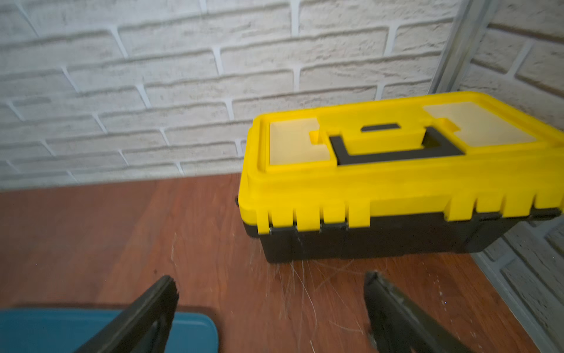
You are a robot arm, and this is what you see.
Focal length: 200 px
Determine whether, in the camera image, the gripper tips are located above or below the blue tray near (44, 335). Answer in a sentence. In the camera image, the gripper tips are above the blue tray near (44, 335).
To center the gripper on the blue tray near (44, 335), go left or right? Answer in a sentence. To reach the blue tray, the hand has to go left.
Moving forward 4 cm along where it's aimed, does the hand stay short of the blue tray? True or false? true
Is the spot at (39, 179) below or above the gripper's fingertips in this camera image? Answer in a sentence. The spot at (39, 179) appears above the gripper's fingertips in the camera image.
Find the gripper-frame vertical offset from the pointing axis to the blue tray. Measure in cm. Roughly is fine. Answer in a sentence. Looking through the wrist camera, the vertical separation between the gripper's forward line and the blue tray is 23 cm down.
